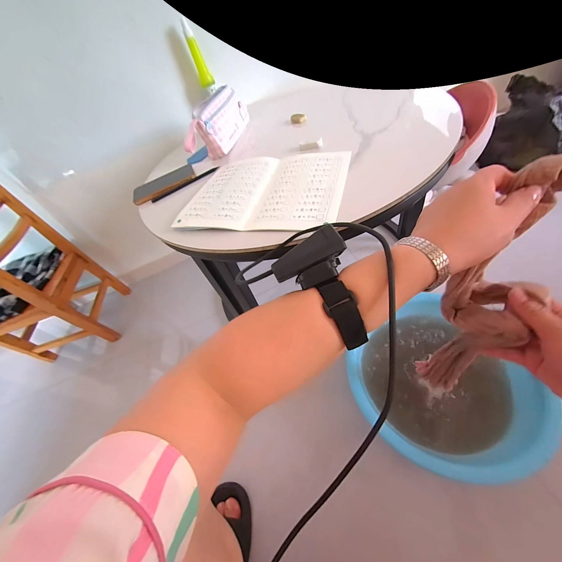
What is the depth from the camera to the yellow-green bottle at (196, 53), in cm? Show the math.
Opposite edges: (184, 18), (207, 88)
Real size across the line of sight ~ 20.0 cm
Size in pixels = sqrt((207 - 184)**2 + (88 - 18)**2) = 74 px
Focal length ~ 240 px
Depth = focal length * real size / size in pixels = 240 * 20.0 / 74 = 64.9 cm
